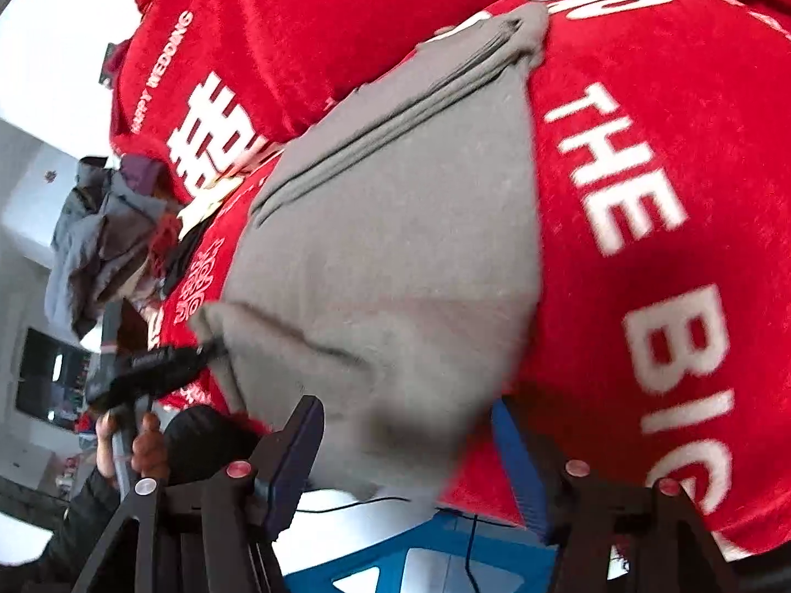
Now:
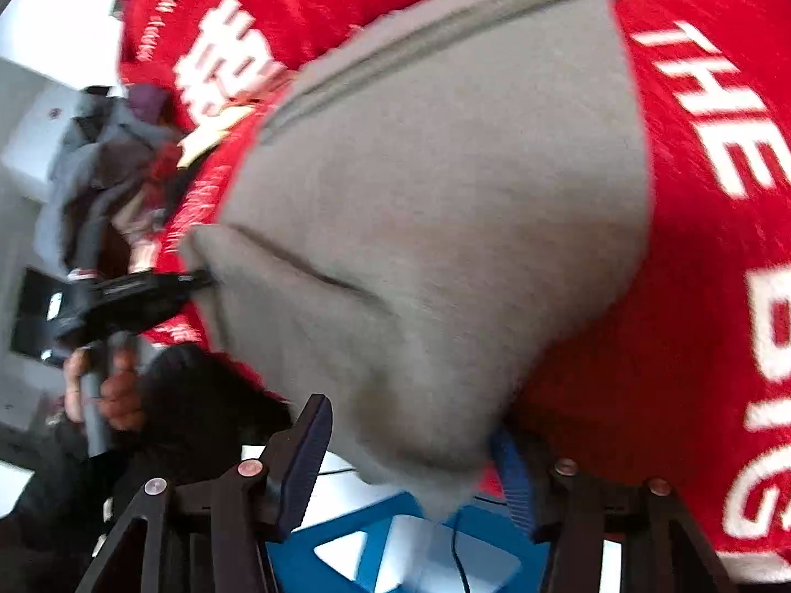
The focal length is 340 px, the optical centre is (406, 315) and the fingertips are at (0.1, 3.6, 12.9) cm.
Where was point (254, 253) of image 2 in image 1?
[257, 327]
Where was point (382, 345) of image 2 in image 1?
[363, 395]
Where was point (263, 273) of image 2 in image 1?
[265, 343]
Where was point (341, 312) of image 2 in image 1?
[328, 370]
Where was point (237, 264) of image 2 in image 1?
[243, 336]
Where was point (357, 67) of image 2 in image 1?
[331, 157]
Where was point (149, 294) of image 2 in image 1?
[170, 364]
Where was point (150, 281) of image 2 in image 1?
[171, 353]
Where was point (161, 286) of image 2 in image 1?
[180, 357]
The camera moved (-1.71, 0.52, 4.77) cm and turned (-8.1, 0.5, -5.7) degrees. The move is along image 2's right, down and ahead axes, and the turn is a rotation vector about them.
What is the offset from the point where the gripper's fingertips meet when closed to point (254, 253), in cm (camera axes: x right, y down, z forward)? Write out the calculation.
Same point in image 1: (257, 327)
Lens distortion: too large to triangulate
Depth ≈ 18.6 cm
Right of the camera ≈ -9.0 cm
Down from the camera ≈ -3.7 cm
Offset = (right, down, depth) - fingertips = (-9.0, -3.7, 18.6) - (0.1, 3.6, 12.9) = (-9.1, -7.3, 5.7) cm
Would the fingertips close on that exact spot? no
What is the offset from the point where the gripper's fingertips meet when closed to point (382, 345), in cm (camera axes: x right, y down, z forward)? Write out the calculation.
Same point in image 1: (363, 395)
Lens distortion: small
With the camera's turn undone = (363, 395) rotated by (8.1, -0.5, 5.7) degrees = (356, 341)
Parallax in x = 356 - 382 = -26 px
Pixels from centre = 356 - 406 = -50 px
Depth = (focal length * move right - pixels from centre * move ahead) / parallax = (340 * (-1.71) - (-50) * 4.77) / (-26) = (-581.4 - (-238.5)) / (-26) = -342.9 / (-26) = 13.2 cm
Right of the camera = (x - centre x) * depth / focal length = (382 - 406) * 13.2 / 340 = -0.9 cm
Down from the camera = (y - centre y) * depth / focal length = (345 - 315) * 13.2 / 340 = 1.2 cm
Offset = (right, down, depth) - fingertips = (-0.9, 1.2, 13.2) - (0.1, 3.6, 12.9) = (-1.0, -2.4, 0.3) cm
Would the fingertips close on that exact spot? no
